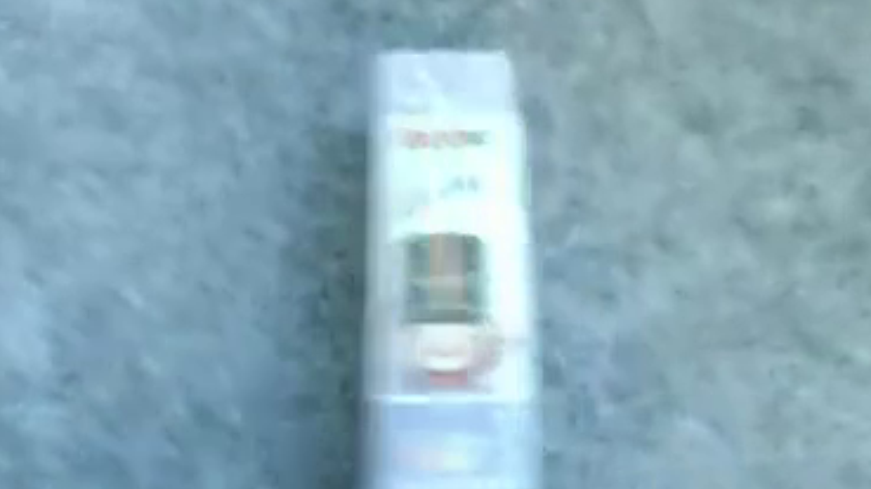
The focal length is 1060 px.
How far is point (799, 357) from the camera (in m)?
0.14
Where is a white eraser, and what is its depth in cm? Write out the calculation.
Location: (452, 457)
Opposite edges: (367, 314), (534, 314)
Apparent size = 534 - 367 = 167 px
Actual size ≈ 2.0 cm
Depth = focal length × actual size / apparent size = 1060 × 2.0 / 167 = 12.7 cm
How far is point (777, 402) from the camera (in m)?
0.14
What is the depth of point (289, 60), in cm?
14.7
